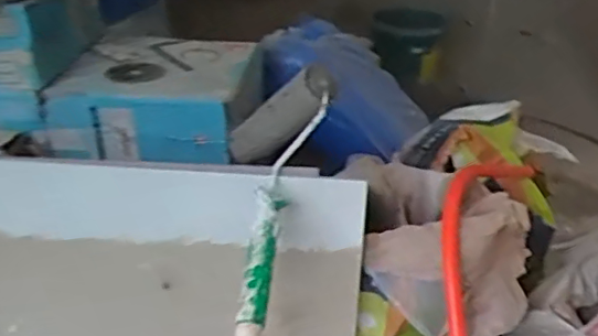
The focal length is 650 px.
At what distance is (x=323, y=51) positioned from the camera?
1387 mm

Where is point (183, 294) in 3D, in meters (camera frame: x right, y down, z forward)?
(-0.148, 0.163, 0.852)

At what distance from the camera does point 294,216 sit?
80.1cm

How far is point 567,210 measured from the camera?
1.823 metres

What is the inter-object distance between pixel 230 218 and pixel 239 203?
2.4 centimetres

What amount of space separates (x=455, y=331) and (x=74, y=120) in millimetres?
688

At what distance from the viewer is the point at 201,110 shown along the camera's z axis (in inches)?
41.80

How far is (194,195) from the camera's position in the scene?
0.794 m

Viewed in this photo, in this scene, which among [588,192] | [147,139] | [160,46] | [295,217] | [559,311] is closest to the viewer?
[295,217]

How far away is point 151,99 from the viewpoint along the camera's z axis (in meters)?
1.051

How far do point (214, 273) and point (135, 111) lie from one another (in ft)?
1.165

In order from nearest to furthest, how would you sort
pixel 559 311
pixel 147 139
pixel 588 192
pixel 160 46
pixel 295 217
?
pixel 295 217 → pixel 559 311 → pixel 147 139 → pixel 160 46 → pixel 588 192

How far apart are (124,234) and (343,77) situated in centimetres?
71.5

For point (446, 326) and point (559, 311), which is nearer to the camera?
point (446, 326)

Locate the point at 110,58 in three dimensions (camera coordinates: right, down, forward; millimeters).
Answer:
(-342, -199, 1203)

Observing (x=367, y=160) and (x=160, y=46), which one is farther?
(x=160, y=46)

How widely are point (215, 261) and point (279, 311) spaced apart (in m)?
0.105

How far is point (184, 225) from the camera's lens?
0.807 meters

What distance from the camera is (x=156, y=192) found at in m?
0.789

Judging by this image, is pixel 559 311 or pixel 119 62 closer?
pixel 559 311

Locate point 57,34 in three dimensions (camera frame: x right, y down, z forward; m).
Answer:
(-0.416, -0.231, 1.143)

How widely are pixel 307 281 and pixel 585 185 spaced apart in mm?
1330

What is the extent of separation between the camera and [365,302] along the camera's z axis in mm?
863
